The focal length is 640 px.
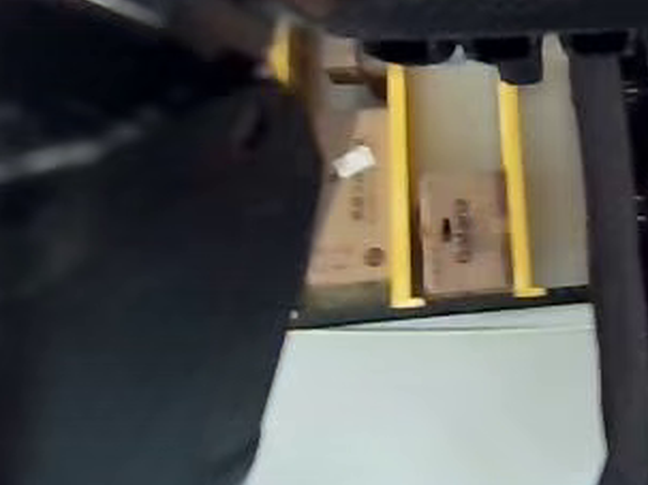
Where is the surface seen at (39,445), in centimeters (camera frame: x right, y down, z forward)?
(-2.1, 1.5, 5.8)

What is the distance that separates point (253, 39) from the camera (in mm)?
63

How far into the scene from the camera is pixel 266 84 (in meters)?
0.062

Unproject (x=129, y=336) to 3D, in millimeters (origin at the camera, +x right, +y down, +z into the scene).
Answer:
(-16, 8, 61)

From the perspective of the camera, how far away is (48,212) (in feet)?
0.162

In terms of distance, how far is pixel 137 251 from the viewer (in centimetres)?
5.8

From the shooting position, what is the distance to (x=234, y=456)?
8.0 cm

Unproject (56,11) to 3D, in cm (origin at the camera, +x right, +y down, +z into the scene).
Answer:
(-2.1, -1.8, 5.6)

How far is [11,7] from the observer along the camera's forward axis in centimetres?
5.4

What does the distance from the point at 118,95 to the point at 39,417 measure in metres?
0.025

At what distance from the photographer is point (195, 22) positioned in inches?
2.31

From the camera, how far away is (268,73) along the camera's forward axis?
0.064 meters

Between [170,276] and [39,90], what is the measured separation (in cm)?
1.9

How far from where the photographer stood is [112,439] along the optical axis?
64mm

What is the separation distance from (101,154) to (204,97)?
10 millimetres
